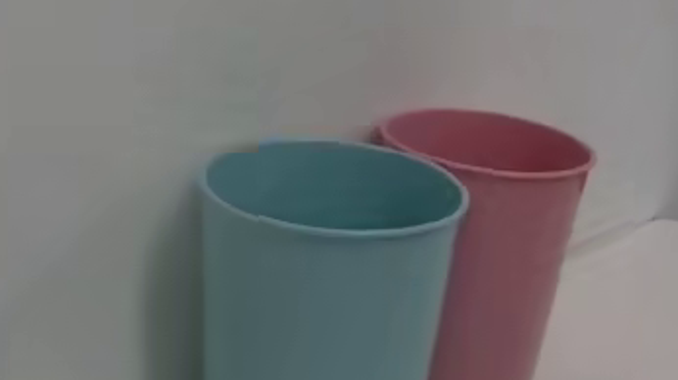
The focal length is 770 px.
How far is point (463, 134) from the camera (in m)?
0.65
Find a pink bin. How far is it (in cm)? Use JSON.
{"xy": [524, 192], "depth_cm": 53.4}
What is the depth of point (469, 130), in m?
0.65
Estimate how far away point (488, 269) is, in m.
0.56
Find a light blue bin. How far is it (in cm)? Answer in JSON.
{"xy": [324, 298], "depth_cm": 42.0}
